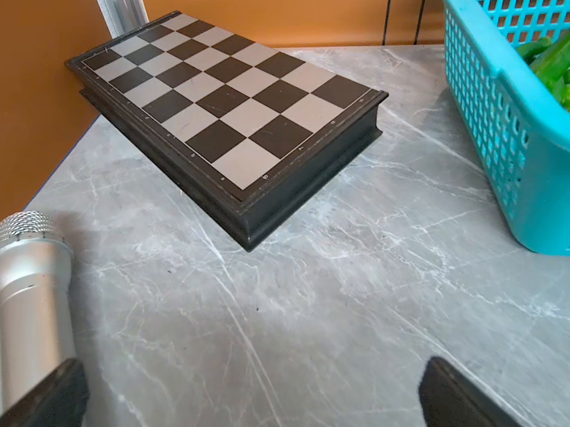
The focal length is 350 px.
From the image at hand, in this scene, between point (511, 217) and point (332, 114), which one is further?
point (332, 114)

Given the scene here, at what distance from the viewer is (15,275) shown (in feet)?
0.60

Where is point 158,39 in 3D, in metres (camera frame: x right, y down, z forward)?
(-0.144, -0.185, 0.367)

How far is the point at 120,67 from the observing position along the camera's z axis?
33.2 centimetres

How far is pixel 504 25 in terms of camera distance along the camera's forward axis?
1.031ft

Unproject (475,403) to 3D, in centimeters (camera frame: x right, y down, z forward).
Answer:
(4.2, 3.9, 8.5)

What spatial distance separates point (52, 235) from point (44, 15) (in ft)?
0.81

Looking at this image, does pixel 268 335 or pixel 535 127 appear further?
pixel 268 335

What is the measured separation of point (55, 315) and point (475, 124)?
11.75 inches

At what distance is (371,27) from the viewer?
0.42 m

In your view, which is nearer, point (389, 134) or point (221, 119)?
point (221, 119)

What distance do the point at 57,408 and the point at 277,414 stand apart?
125 mm

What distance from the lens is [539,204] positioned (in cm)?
19.2

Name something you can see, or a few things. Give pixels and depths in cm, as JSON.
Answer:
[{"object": "chessboard", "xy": [227, 102], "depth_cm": 28.2}, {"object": "silver microphone", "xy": [29, 300], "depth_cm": 18.1}]

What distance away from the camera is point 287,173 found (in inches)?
9.00

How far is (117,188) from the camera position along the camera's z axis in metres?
0.28

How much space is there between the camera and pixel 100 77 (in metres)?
0.32

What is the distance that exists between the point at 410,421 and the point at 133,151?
0.924 ft
